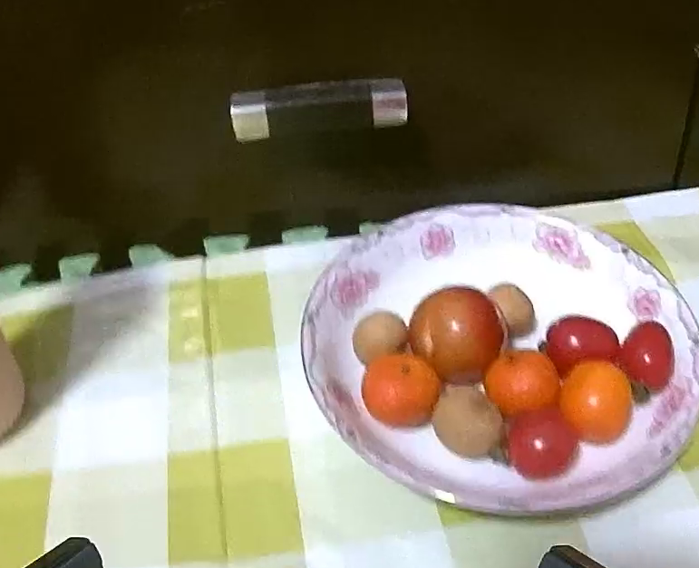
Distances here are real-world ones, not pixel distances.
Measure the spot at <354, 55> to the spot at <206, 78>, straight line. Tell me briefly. About 77 millimetres apart.
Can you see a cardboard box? No
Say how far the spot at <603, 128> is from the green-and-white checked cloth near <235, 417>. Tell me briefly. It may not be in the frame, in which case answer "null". Around 267 millimetres, point to point.
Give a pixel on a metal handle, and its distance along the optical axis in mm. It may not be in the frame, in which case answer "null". <318, 110>, 340 millimetres
